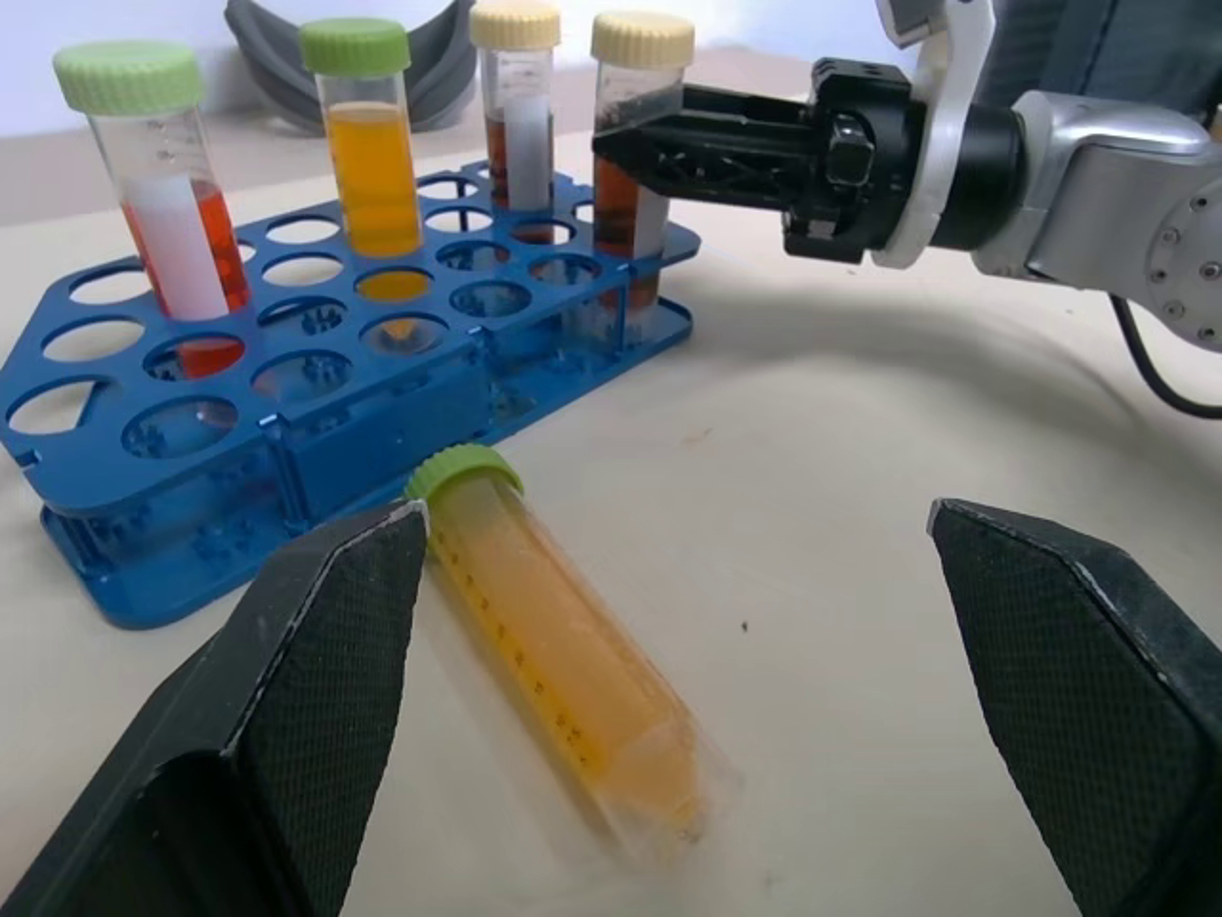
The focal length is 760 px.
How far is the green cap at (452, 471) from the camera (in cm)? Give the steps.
Physical size ≈ 2.8 cm
Opposite edges: (411, 476), (510, 466)
Size in the image = √((510 - 411)² + (476 - 466)²) = 100 px
Distance = focal length · physical size / size in the image = 760 · 2.8 / 100 = 21.3 cm
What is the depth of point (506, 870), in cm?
15.2
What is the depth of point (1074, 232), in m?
0.256
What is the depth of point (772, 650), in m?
0.197
